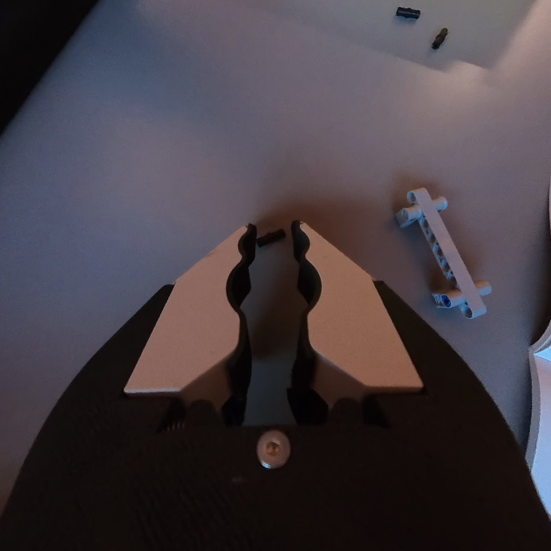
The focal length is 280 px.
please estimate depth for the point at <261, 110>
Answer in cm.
Approx. 16.8cm.
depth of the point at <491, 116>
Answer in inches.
Approx. 7.0in.
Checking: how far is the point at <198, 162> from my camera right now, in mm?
Approx. 160mm.
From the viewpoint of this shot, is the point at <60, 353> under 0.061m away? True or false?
False.
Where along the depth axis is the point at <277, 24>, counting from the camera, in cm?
Approx. 18.0cm.
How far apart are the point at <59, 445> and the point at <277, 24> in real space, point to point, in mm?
Approx. 244mm.
